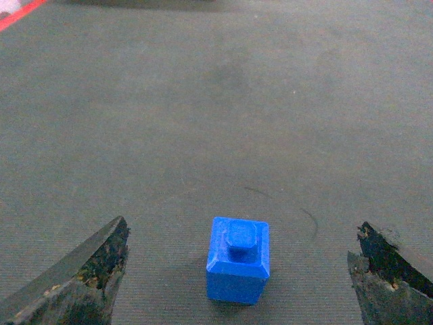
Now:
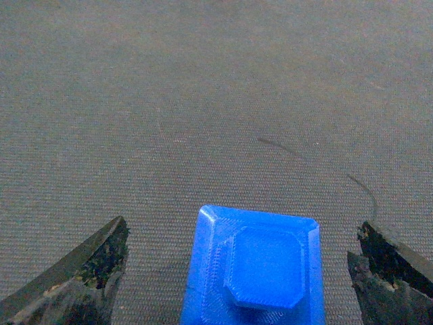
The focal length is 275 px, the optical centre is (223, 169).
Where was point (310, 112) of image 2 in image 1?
[277, 170]
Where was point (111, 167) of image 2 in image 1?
[155, 205]
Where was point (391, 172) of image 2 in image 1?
[327, 206]
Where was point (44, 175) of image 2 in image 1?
[115, 211]
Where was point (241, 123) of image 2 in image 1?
[234, 177]
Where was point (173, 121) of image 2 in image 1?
[191, 177]
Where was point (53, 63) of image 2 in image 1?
[111, 141]
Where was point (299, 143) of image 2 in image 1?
[270, 189]
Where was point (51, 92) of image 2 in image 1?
[113, 160]
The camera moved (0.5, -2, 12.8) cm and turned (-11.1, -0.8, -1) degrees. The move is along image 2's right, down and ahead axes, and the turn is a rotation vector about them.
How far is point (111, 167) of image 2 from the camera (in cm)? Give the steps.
In image 1: (155, 205)
Lens distortion: small
Without the rotation = (155, 205) rotated by (11.1, 0.8, 1) degrees = (159, 150)
Shift in x = 159 - 111 = 48 px
Pixels from centre = 159 - 223 = -64 px
Depth = (focal length * move right - pixels from centre * move ahead) / shift = (275 * 0.5 - (-64) * 12.8) / 48 = (137.5 - (-819.2)) / 48 = 956.7 / 48 = 19.9 cm
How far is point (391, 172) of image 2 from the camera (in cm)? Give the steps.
In image 1: (327, 206)
Lens distortion: small
Without the rotation = (327, 206) rotated by (11.1, 0.8, 1) degrees = (330, 154)
Shift in x = 330 - 391 = -61 px
Pixels from centre = 330 - 223 = 107 px
Depth = (focal length * move right - pixels from centre * move ahead) / shift = (275 * 0.5 - 107 * 12.8) / (-61) = (137.5 - 1369.6) / (-61) = -1232.1 / (-61) = 20.2 cm
